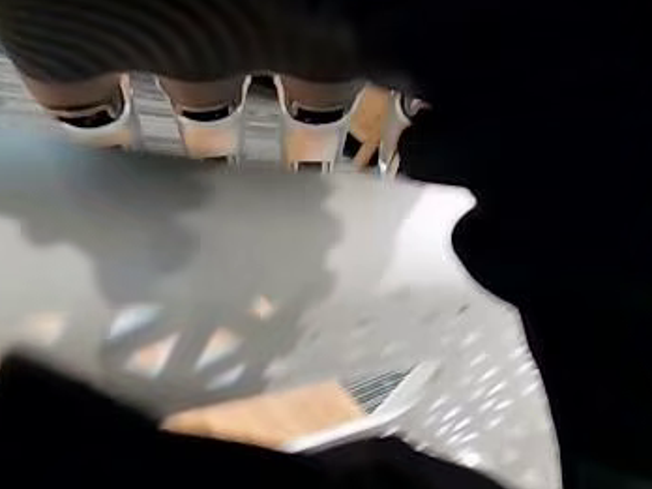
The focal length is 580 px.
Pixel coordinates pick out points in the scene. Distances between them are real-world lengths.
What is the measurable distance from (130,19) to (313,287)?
0.10 m

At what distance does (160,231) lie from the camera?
0.402 feet

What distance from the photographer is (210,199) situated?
0.416 feet

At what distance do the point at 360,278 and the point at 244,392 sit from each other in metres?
0.05

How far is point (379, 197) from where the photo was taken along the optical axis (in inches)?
6.27

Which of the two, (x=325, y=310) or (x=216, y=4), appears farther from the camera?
(x=325, y=310)

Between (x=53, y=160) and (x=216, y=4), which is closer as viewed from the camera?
(x=216, y=4)

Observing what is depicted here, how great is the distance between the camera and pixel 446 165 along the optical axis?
0.239 feet

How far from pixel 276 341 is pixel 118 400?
0.144 ft

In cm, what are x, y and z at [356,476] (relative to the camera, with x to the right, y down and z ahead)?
(0.9, 6.4, 15.8)

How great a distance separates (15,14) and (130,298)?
0.218 feet

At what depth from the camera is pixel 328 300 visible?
0.540 ft

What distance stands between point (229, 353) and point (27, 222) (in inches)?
2.39

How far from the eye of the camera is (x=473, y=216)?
3.07 inches

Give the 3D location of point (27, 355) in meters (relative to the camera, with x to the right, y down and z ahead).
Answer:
(-0.065, 0.024, 0.121)

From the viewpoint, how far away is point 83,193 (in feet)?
0.37

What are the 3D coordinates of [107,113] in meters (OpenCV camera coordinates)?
(-0.040, -0.024, 0.108)

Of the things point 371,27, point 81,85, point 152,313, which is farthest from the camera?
point 152,313

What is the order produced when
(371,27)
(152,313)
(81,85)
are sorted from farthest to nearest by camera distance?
(152,313), (81,85), (371,27)

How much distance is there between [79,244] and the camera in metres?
0.11

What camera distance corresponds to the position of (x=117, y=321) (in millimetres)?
126

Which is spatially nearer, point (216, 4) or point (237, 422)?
point (216, 4)

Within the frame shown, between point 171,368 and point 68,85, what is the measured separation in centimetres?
7.5
